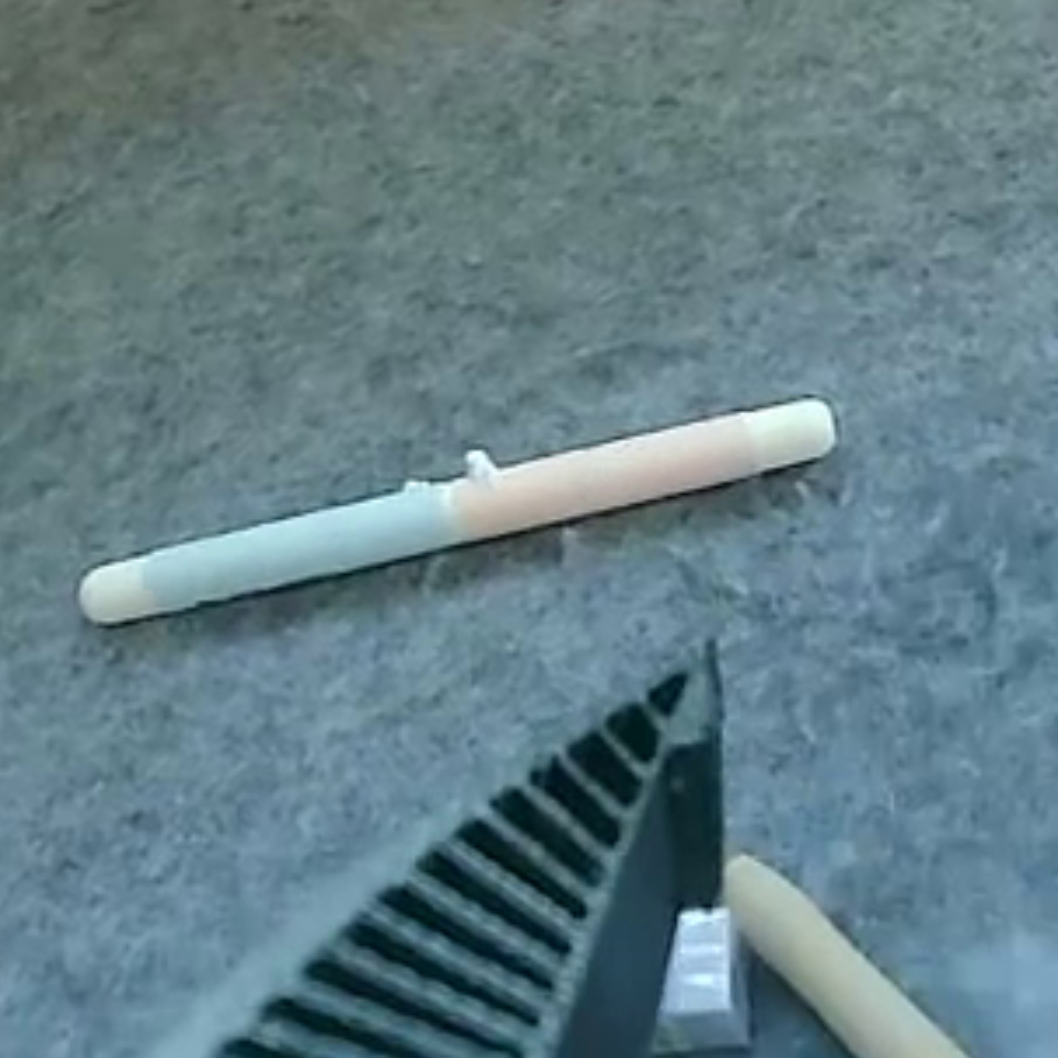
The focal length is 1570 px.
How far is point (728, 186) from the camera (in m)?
0.342
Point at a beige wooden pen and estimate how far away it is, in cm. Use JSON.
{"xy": [892, 1045], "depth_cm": 21.9}
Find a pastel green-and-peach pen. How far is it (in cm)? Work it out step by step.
Pixel: (462, 511)
Endpoints: (83, 588), (831, 416)
Span in the image = sqrt((831 - 83)^2 + (588 - 416)^2) = 768 px
Physical span: about 14.2 cm
Distance = focal length * physical span / span in the image = 1570 * 14.2 / 768 = 29.0 cm
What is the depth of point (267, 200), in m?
0.364
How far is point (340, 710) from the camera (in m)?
0.277
